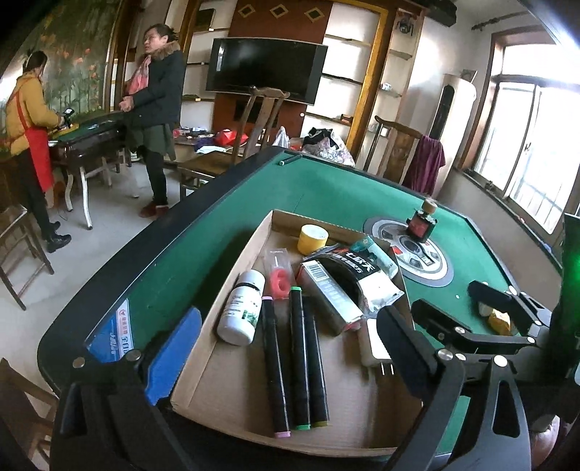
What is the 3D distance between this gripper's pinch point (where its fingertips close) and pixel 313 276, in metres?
0.122

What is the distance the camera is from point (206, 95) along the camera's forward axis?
2095mm

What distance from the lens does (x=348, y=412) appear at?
15.7cm

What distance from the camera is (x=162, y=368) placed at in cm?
6.6

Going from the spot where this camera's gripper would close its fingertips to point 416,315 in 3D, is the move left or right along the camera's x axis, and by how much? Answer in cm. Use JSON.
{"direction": "right", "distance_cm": 8.8}

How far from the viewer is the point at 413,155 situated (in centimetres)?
121.7

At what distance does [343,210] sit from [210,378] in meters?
0.416

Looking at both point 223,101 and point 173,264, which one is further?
point 223,101

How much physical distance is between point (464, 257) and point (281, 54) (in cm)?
229.4

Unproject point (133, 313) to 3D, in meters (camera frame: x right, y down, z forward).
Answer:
(-0.170, 0.076, 0.192)

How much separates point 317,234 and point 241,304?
16.1cm

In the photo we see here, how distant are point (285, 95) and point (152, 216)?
4.212 ft

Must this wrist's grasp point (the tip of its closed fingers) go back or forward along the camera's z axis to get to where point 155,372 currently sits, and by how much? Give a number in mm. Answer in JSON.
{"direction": "back", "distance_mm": 70}

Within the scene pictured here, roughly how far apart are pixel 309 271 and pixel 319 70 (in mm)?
2227

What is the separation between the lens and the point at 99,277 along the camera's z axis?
8.14 inches

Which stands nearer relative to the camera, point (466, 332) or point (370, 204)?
point (466, 332)

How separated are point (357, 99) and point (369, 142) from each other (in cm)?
48.4

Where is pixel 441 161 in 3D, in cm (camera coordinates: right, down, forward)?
(96.7, -52.2, 110.6)

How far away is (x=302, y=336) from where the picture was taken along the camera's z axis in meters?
0.194

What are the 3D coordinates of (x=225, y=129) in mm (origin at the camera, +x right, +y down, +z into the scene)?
(-751, -1345, 2304)

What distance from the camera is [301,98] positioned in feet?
6.154

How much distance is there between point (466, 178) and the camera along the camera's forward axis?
150.0 centimetres

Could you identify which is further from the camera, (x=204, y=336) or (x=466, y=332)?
(x=204, y=336)

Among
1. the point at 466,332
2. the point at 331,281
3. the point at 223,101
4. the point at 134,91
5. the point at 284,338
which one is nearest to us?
the point at 466,332

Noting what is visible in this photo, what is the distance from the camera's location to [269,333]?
0.199 meters

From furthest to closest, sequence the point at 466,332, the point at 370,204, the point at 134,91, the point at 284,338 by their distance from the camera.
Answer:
the point at 134,91, the point at 370,204, the point at 284,338, the point at 466,332

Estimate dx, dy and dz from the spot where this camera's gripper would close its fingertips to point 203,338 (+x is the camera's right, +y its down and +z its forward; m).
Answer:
(-0.072, 0.046, 0.036)
